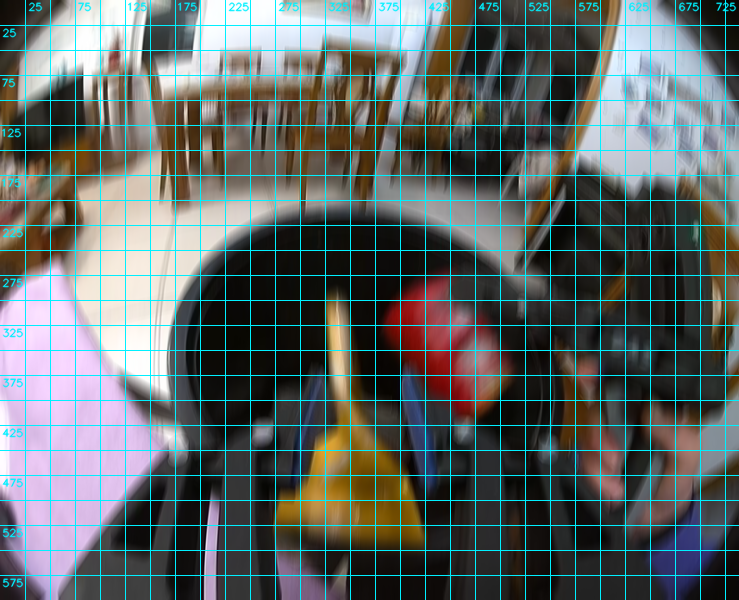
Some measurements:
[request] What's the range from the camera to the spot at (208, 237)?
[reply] 134.3 cm
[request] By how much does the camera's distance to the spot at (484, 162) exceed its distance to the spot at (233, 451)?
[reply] 241.4 cm
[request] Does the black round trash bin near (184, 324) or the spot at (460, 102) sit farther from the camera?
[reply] the spot at (460, 102)
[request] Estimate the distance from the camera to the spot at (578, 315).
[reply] 11.2 cm
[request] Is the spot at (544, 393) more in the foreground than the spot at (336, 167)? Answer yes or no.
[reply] yes
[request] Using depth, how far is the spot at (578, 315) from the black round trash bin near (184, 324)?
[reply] 20.9 cm
